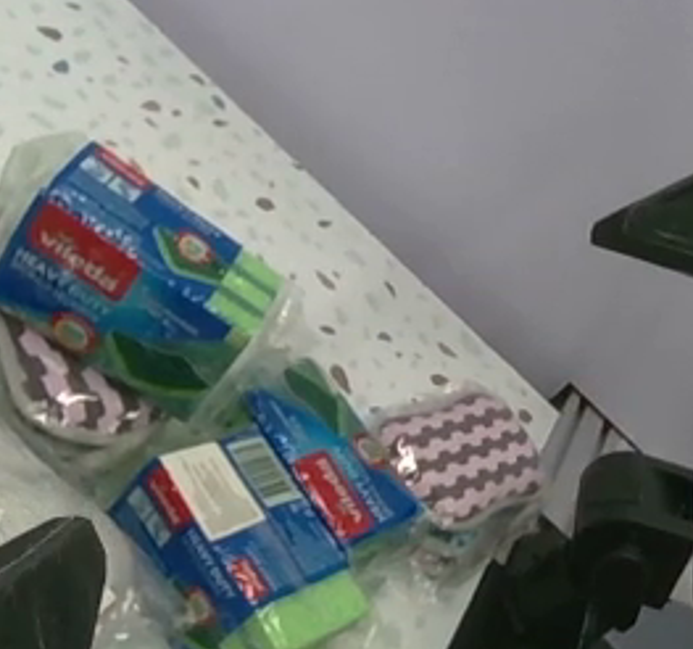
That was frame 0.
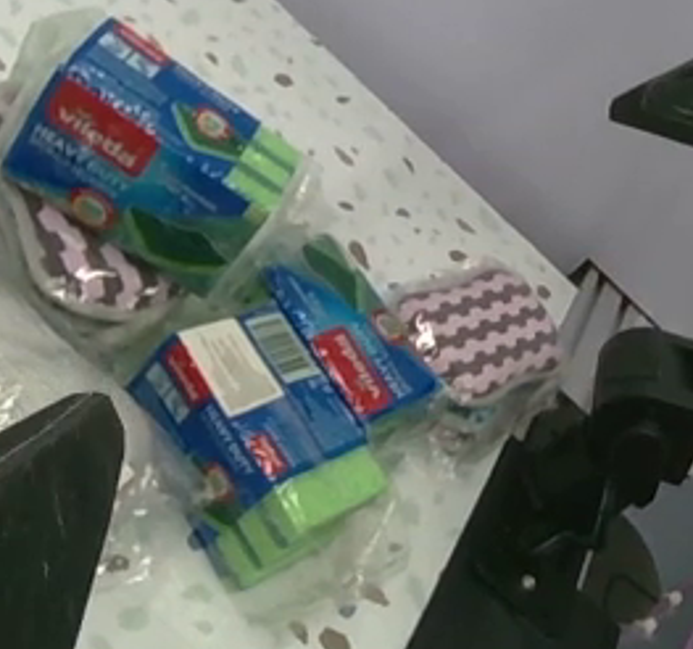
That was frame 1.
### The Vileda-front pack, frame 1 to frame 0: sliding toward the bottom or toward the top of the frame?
toward the bottom

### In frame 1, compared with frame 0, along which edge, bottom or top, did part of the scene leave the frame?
top

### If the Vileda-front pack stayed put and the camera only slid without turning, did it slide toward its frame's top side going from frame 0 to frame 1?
no

